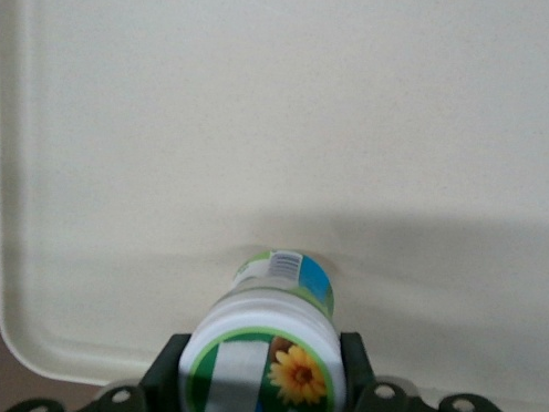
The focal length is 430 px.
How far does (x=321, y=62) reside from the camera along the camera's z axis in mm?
209

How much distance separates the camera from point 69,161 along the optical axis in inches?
9.24

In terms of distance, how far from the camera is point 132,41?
0.219 m

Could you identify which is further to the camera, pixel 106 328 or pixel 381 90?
pixel 106 328

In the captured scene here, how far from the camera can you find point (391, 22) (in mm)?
201

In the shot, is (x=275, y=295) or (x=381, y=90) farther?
(x=381, y=90)

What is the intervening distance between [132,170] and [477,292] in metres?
0.193

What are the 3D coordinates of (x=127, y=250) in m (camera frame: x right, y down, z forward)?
(-0.081, 0.025, 0.239)

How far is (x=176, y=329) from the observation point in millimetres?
243

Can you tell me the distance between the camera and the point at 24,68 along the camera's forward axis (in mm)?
229

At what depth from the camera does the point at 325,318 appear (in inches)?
5.70

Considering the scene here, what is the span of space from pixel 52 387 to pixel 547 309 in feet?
0.933

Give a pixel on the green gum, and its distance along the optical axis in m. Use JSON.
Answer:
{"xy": [265, 373], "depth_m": 0.132}

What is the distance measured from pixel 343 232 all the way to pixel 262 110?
75 millimetres

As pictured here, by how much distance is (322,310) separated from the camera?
0.493 feet

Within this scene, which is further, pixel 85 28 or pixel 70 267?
pixel 70 267

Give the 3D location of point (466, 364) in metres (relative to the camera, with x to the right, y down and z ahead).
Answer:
(0.104, 0.086, 0.225)

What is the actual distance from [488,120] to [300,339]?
147 millimetres

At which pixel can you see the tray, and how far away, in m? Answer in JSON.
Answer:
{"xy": [377, 102], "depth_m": 0.208}
